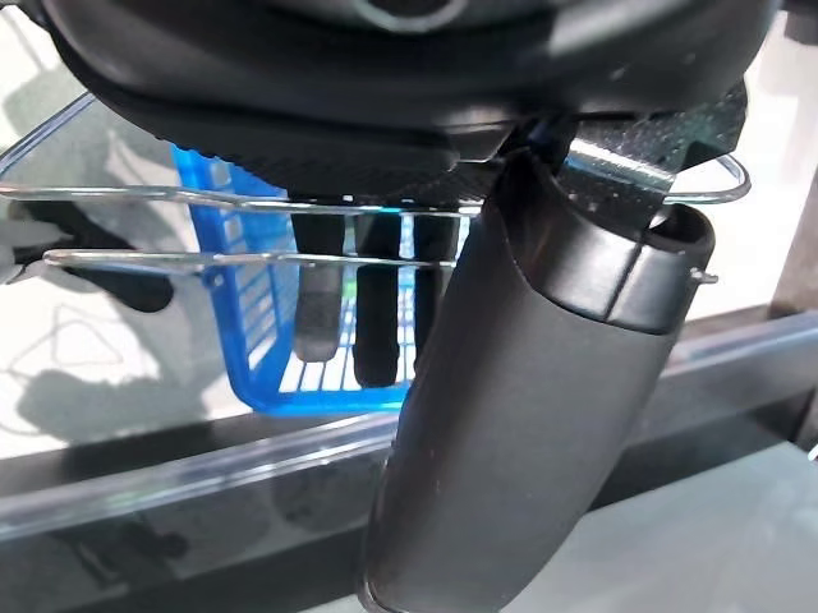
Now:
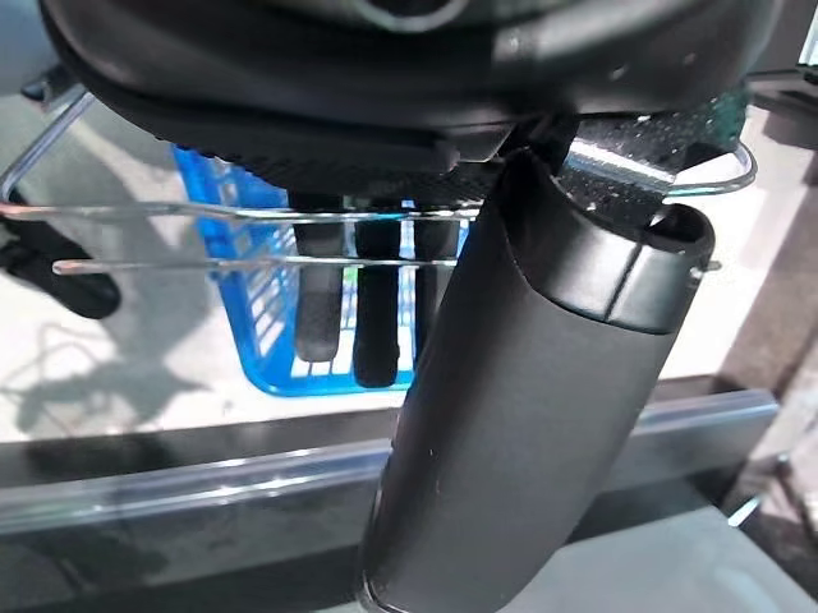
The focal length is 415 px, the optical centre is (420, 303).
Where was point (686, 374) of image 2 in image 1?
[734, 309]
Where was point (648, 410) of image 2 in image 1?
[702, 345]
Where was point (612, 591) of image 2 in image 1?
[689, 534]
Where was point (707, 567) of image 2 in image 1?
[787, 502]
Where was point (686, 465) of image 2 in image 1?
[749, 400]
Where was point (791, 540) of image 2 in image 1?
out of view
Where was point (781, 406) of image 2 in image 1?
out of view
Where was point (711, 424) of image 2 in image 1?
[771, 352]
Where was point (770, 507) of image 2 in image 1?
out of view
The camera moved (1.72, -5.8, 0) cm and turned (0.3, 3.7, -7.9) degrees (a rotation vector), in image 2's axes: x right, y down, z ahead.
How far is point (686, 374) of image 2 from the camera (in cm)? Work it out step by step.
Same point in image 1: (734, 309)
Lens distortion: small
With the camera's turn undone = (734, 309) rotated by (-0.3, -3.7, 7.9) degrees = (690, 350)
Disparity in y = 350 - 374 = -24 px
Pixels from centre = 350 - 303 = 47 px
Depth = (focal length * move down - pixels from centre * move ahead) / disparity = (415 * (-5.8) - 47 * 0) / (-24) = (-2407 - 0) / (-24) = -2407 / (-24) = 100.3 cm
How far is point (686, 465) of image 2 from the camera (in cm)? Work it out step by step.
Same point in image 1: (749, 400)
Lens distortion: small
With the camera's turn undone = (749, 400) rotated by (-0.3, -3.7, 7.9) degrees = (692, 438)
Disparity in y = 438 - 465 = -27 px
Pixels from centre = 438 - 303 = 135 px
Depth = (focal length * move down - pixels from centre * move ahead) / disparity = (415 * (-5.8) - 135 * 0) / (-27) = (-2407 - 0) / (-27) = -2407 / (-27) = 89.1 cm
